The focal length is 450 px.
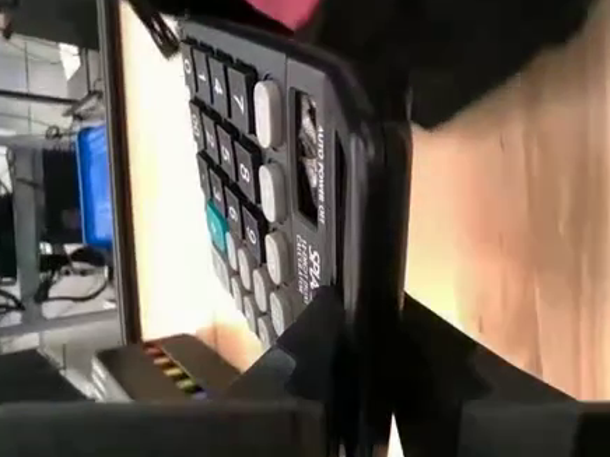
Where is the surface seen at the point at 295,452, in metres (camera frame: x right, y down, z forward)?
(-0.001, 0.018, 0.037)

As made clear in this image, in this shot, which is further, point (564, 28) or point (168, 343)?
point (168, 343)

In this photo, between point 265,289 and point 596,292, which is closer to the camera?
point 265,289

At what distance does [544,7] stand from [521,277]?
0.13 m

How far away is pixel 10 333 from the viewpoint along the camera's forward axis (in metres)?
2.48

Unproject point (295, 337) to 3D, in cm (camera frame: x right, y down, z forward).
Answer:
(-0.1, 1.9, 7.8)

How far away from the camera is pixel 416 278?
27.2 cm

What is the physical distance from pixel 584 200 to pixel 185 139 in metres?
0.38

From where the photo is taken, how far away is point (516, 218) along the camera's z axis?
225 mm

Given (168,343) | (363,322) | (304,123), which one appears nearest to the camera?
(363,322)

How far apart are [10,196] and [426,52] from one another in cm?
284.2

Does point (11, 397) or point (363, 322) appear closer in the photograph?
point (363, 322)

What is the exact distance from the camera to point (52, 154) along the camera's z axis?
235.5cm

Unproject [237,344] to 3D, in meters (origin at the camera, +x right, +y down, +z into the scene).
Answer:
(-0.062, 0.107, 0.420)

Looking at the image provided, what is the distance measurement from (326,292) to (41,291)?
2880mm

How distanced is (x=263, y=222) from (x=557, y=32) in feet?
0.57

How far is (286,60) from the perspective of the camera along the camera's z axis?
0.336 feet

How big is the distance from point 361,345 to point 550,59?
19.9 cm

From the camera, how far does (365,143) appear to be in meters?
0.07

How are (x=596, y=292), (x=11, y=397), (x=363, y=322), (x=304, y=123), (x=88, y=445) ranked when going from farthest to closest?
1. (x=11, y=397)
2. (x=596, y=292)
3. (x=304, y=123)
4. (x=363, y=322)
5. (x=88, y=445)

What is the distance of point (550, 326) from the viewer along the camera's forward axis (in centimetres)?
21.4

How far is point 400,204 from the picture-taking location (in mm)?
72

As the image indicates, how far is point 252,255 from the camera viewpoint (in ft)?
0.49
